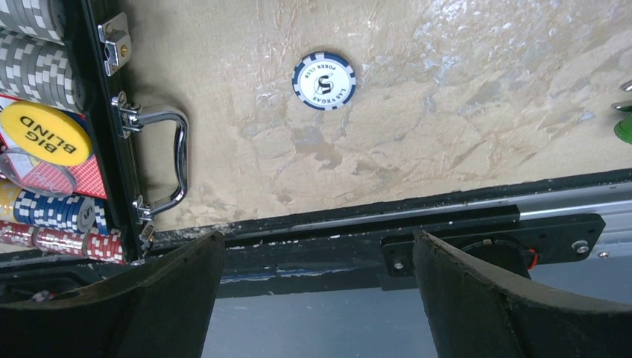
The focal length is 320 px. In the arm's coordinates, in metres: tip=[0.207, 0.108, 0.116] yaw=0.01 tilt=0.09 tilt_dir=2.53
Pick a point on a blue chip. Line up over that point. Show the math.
Blue chip: pixel (323, 81)
Going straight down, the gripper lands at: (330, 110)
Error right in the image ≈ -0.005 m
Error up in the image ≈ 0.026 m
Image right, in the arm's axes = (cos(yaw), sin(yaw)) = (cos(0.01), sin(0.01)) = (1.000, 0.010)
Image up, in the arm's axes = (-sin(yaw), cos(yaw)) = (-0.010, 1.000)
Move = error right · image right + error up · image up = -0.005 · (1.000, 0.010) + 0.026 · (-0.010, 1.000) = (-0.005, 0.026) m
Goal = tip + move = (0.207, 0.108) + (-0.005, 0.026) = (0.202, 0.134) m
Length of the move = √((-0.005)² + 0.026²) = 0.026 m
Lined up already (within 0.02 m)? 0.026 ≥ 0.02, so no
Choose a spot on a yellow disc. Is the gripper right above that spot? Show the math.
Yellow disc: pixel (47, 133)
Going straight down, the gripper lands at: (330, 110)
Error right in the image ≈ -0.179 m
Error up in the image ≈ 0.003 m
Image right, in the arm's axes = (cos(yaw), sin(yaw)) = (cos(0.01), sin(0.01)) = (1.000, 0.010)
Image up, in the arm's axes = (-sin(yaw), cos(yaw)) = (-0.010, 1.000)
Move = error right · image right + error up · image up = -0.179 · (1.000, 0.010) + 0.003 · (-0.010, 1.000) = (-0.179, 0.001) m
Goal = tip + move = (0.207, 0.108) + (-0.179, 0.001) = (0.028, 0.109) m
Length of the move = √((-0.179)² + 0.001²) = 0.179 m
Lined up (within 0.02 m)? 0.179 ≥ 0.02, so no
